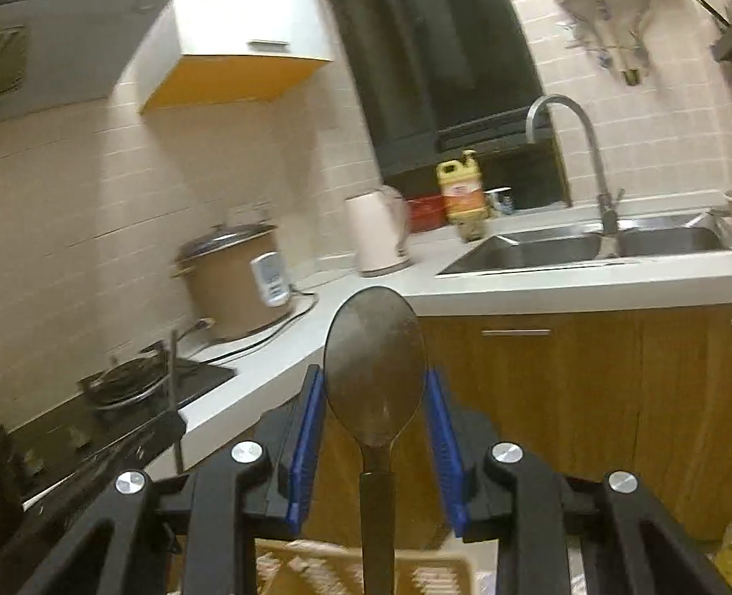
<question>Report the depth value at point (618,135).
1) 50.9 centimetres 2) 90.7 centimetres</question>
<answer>2)</answer>
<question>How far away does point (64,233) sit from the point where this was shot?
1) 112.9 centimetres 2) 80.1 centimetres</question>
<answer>2)</answer>
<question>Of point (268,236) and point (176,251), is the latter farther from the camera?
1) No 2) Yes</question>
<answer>2)</answer>
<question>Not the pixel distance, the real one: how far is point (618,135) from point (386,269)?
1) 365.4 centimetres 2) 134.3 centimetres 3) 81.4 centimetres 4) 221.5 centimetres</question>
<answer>3)</answer>
